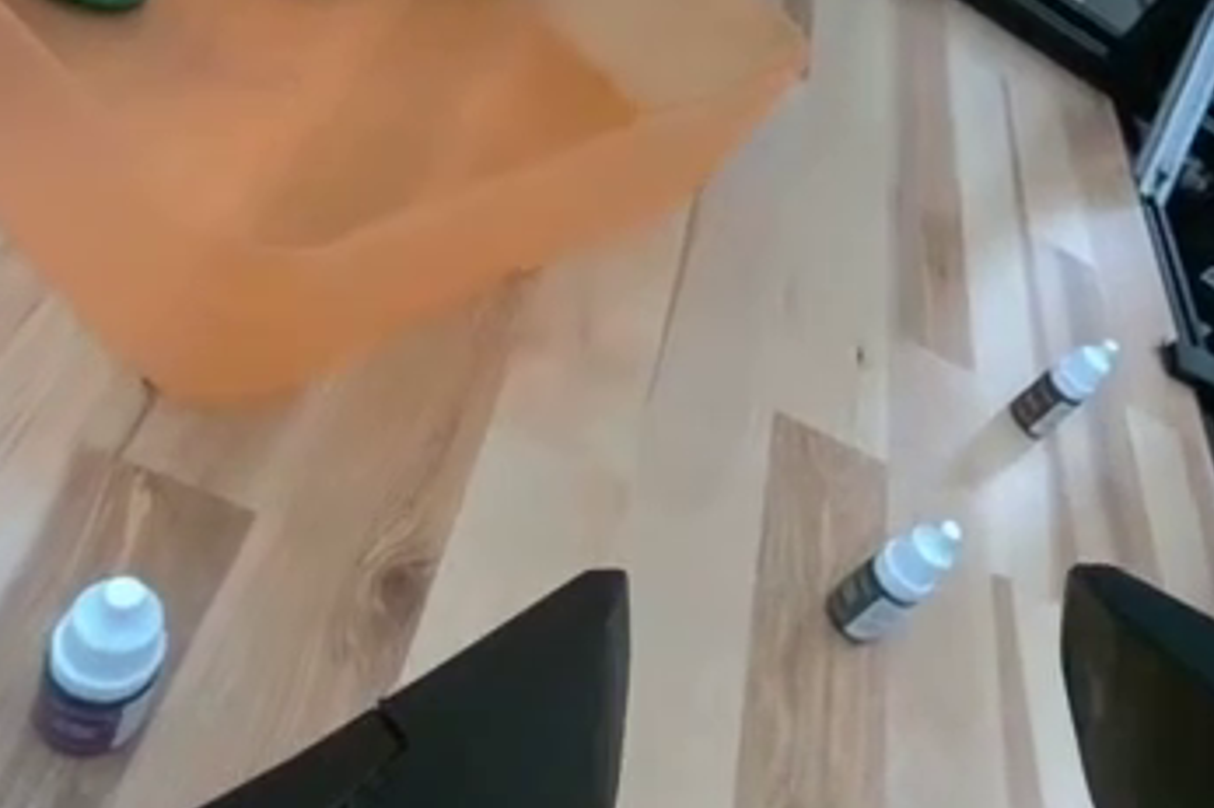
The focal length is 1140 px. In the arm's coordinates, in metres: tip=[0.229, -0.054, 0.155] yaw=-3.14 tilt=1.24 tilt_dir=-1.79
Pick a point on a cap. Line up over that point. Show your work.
Cap: pixel (110, 641)
Going straight down, the gripper lands: below the image
Gap right in the image ≈ -0.066 m
Gap up in the image ≈ 0.050 m
Image right, in the arm's axes = (cos(yaw), sin(yaw)) = (cos(-3.14), sin(-3.14)) = (-1.000, -0.002)
Image up, in the arm's axes = (-sin(yaw), cos(yaw)) = (0.002, -1.000)
Move = gap right × image right + gap up × image up = -0.066 × (-1.000, -0.002) + 0.050 × (0.002, -1.000) = (0.066, -0.050) m
Target = tip + move = (0.229, -0.054) + (0.066, -0.050) = (0.295, -0.104) m
Length of the move = √(0.066² + (-0.050)²) = 0.083 m
Lined up already (within 0.02 m)? 0.083 ≥ 0.02, so no
